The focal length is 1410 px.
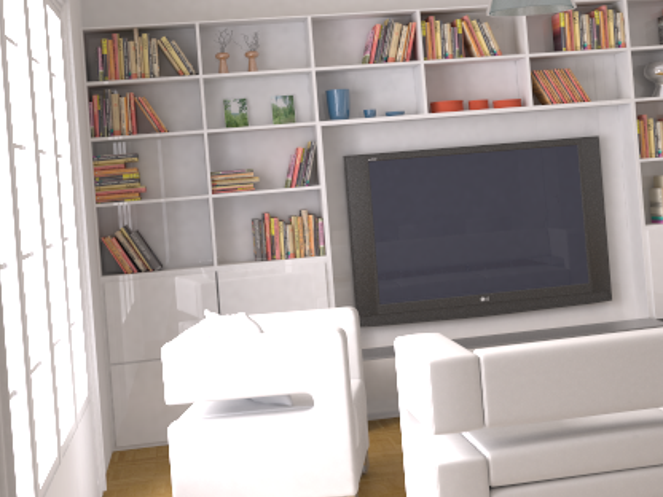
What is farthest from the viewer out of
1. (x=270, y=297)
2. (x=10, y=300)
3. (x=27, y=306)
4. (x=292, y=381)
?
(x=270, y=297)

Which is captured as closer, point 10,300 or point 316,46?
point 10,300

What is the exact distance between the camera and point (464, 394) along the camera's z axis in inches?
192

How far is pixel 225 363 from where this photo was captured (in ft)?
20.3

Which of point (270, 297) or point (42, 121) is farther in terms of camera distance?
point (270, 297)

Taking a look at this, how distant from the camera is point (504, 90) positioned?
900 centimetres

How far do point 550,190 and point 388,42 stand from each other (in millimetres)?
1415

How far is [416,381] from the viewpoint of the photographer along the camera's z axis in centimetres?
511

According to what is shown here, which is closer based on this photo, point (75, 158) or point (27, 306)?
point (27, 306)

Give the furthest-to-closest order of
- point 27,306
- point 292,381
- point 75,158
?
point 75,158, point 292,381, point 27,306

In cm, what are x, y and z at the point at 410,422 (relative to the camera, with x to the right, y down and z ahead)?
(31, 67, 551)

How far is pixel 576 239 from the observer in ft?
29.5

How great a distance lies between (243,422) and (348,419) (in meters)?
0.45

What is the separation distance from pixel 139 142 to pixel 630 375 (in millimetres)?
4593

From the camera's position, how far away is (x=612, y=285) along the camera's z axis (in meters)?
9.12

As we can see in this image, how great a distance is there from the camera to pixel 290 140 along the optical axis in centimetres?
889

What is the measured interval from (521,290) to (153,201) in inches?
92.8

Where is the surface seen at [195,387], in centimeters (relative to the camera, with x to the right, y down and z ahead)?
(-57, 59, 620)

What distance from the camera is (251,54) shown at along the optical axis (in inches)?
342

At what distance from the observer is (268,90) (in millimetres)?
8859

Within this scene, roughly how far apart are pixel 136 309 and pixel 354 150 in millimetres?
1642

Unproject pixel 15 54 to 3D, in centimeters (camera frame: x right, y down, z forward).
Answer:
(-119, -74, 553)

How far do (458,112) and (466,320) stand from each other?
1352 millimetres
